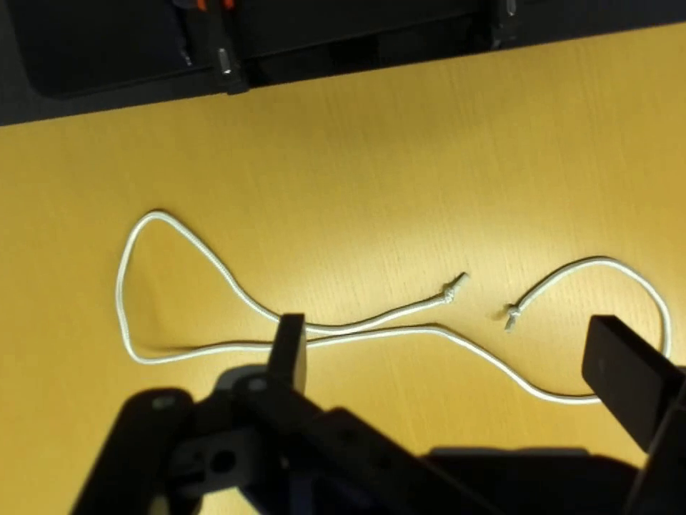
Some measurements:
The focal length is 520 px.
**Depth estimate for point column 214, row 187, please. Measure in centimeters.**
46.9 cm

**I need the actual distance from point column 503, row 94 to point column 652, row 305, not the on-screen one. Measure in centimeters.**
23.3 cm

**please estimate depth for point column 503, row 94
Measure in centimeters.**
44.5 cm

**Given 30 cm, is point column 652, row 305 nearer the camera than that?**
no

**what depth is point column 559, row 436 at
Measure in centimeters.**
49.9 cm

